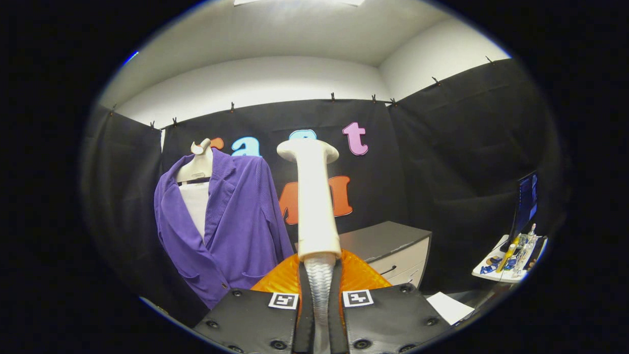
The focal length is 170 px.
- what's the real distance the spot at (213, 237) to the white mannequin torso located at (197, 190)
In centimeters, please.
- 17.1 cm.
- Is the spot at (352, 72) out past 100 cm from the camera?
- Yes.
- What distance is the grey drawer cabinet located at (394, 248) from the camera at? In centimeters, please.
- 52.5 cm.
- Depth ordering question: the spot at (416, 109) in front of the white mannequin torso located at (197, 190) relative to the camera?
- No.
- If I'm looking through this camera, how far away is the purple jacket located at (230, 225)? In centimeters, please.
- 41.2 cm.
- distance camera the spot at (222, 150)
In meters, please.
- 1.087 m.
